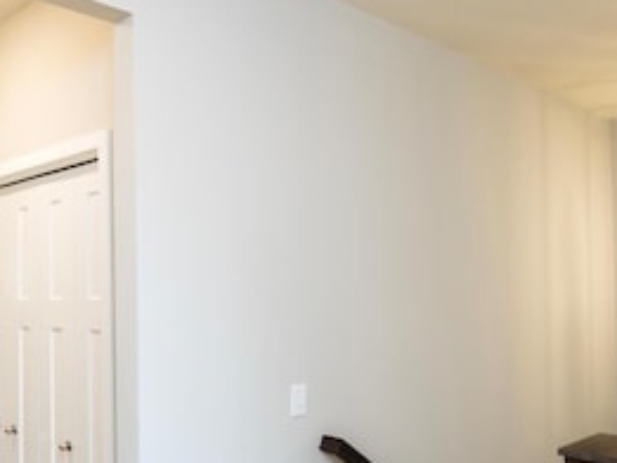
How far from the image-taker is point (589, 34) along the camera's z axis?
3318 mm

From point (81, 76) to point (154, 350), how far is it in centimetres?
112

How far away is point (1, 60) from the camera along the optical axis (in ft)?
10.8

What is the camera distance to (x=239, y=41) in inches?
102

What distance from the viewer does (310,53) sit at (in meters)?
2.84

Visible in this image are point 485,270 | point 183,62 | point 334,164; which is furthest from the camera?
point 485,270

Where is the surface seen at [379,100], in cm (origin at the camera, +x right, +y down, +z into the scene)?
(30, -53, 310)

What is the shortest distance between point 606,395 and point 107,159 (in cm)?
350

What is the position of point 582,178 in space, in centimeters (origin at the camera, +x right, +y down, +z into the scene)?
(169, -31, 447)

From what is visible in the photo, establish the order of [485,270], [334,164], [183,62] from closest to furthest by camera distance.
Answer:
[183,62] < [334,164] < [485,270]

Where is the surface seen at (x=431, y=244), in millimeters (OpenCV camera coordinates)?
(560, 69, 3287)

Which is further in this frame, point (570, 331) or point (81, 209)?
point (570, 331)

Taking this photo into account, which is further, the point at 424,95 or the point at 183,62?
the point at 424,95

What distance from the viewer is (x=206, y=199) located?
2.39m

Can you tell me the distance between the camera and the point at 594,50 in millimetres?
3520

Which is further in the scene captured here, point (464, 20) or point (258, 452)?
point (464, 20)

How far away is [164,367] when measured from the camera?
220cm

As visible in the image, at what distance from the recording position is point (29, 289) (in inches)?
118

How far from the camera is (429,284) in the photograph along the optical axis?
3.24 m

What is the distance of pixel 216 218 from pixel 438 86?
1.50 m

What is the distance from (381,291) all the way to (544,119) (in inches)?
70.8

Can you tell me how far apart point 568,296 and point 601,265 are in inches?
19.7

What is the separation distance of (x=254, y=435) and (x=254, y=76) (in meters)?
1.24
